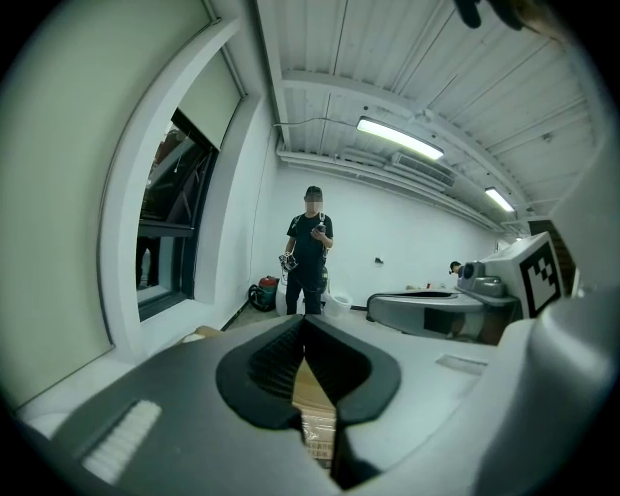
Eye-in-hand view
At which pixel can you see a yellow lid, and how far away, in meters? I don't see a yellow lid.
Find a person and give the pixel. (309, 252)
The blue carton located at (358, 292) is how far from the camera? I don't see the blue carton anywhere in the frame.
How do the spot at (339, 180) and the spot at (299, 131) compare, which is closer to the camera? the spot at (299, 131)
